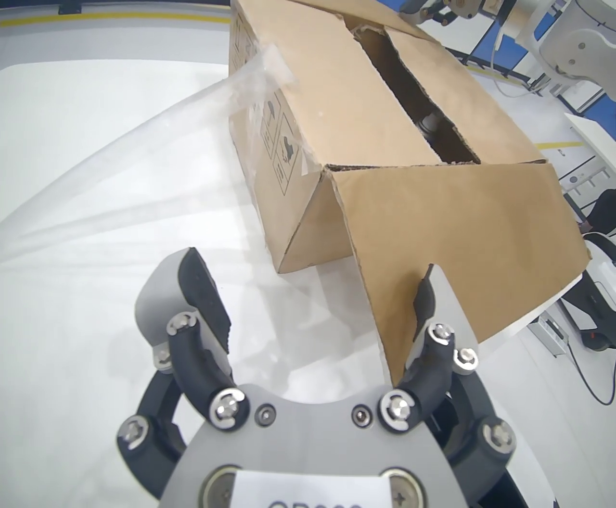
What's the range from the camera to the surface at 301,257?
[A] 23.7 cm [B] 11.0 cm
A
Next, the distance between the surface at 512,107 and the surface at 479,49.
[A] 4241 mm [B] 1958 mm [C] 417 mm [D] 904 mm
D
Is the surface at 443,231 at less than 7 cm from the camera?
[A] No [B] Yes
A
